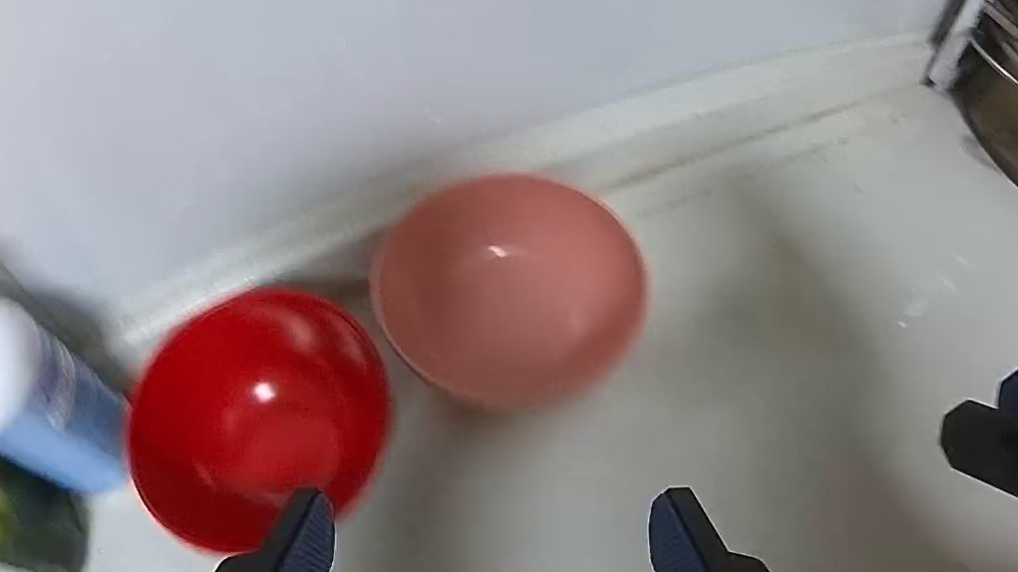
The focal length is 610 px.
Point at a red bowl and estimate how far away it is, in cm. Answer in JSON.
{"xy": [262, 400], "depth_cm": 26.2}
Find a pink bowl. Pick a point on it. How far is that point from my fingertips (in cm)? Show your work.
Where the fingertips would meet: pixel (489, 500), depth ≈ 13.1 cm
Pink bowl: pixel (507, 287), depth ≈ 29.6 cm
Forward = object depth - fingertip depth = 29.6 - 13.1 = 16.5 cm
Right of the fingertips ≈ 0.8 cm
Down from the fingertips ≈ -6.1 cm
Straight-line distance = sqrt(forward^2 + right^2 + down^2) = sqrt(16.5^2 + 0.8^2 + (-6.1)^2) = 17.6 cm
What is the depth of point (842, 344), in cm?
29.5
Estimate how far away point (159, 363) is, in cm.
23.0
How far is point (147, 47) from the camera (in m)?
0.166
